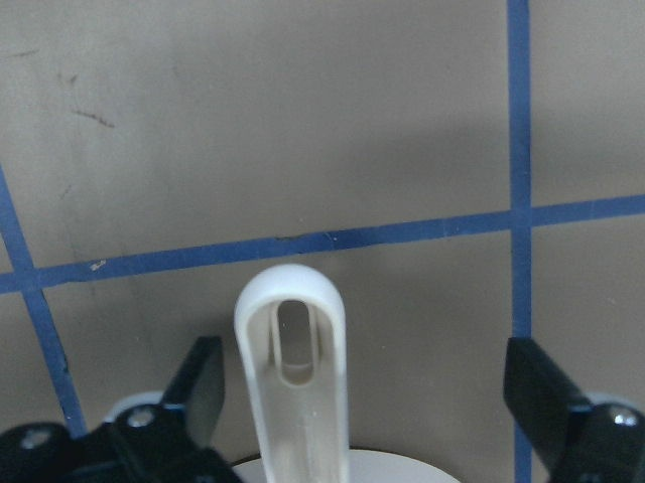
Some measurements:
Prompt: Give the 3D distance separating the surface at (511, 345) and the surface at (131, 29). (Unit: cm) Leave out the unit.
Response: 19.4

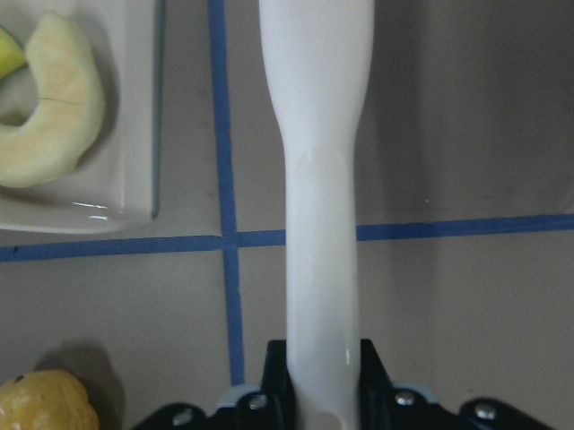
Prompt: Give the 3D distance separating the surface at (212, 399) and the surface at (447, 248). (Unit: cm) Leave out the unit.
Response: 18.6

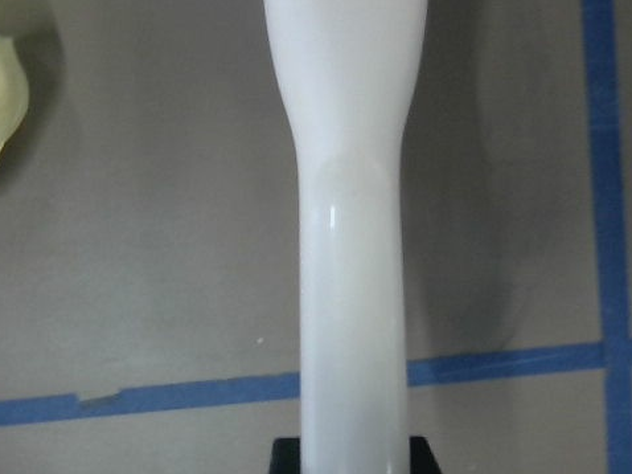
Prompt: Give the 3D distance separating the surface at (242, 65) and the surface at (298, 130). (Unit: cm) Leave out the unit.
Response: 6.3

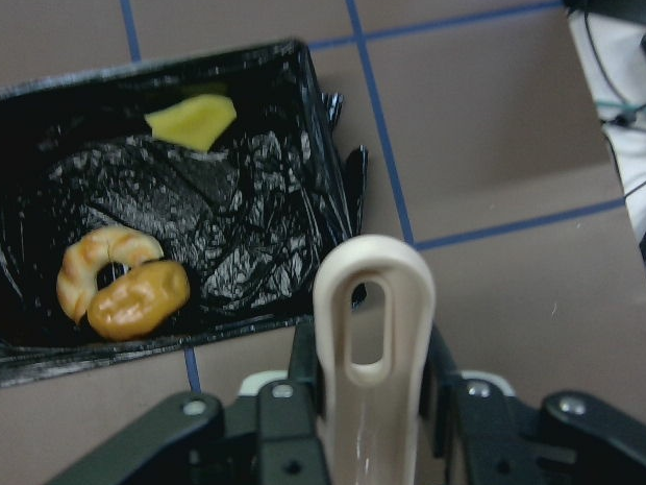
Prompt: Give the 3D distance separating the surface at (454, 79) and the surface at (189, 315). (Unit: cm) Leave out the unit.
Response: 37.6

